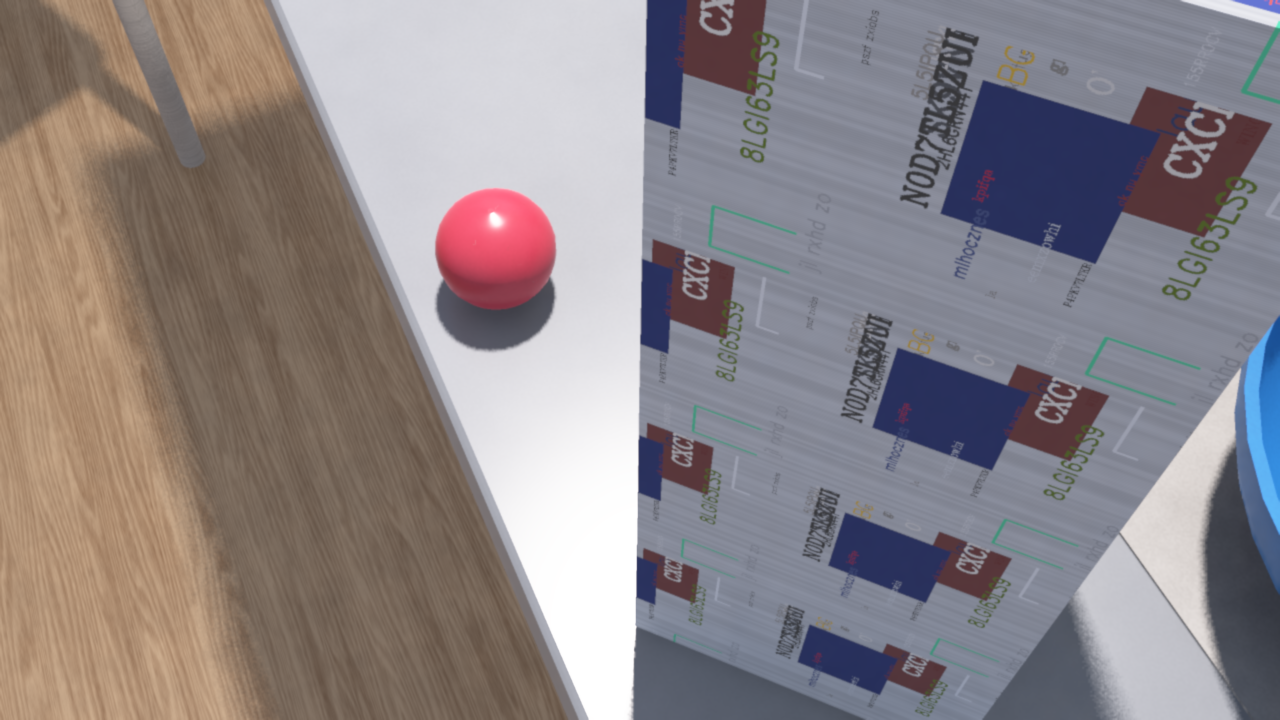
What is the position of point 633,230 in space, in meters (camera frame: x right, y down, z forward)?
(-0.002, -0.035, 0.370)

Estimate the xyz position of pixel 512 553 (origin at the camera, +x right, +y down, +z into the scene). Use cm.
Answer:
(-3.0, 4.6, 32.0)

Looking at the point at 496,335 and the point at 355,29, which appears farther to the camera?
the point at 355,29

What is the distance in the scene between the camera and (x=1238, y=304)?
0.150m

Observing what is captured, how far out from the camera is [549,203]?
1.230ft

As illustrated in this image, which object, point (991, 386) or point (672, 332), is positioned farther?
point (672, 332)

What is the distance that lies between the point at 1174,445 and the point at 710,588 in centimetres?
11.9

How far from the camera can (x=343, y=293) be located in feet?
4.662

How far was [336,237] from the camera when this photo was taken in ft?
4.790

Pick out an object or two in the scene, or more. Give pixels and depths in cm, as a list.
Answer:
- ball [495,248]: 33.2 cm

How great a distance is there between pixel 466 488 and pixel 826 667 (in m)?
1.041

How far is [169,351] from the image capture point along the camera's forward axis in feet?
4.530

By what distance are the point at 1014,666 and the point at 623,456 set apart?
0.385 feet

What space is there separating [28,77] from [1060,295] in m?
1.643

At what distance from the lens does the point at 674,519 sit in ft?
0.834

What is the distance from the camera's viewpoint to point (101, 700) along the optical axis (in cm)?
118.8

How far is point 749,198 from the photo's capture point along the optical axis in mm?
169

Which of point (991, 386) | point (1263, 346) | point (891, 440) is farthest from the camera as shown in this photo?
point (1263, 346)
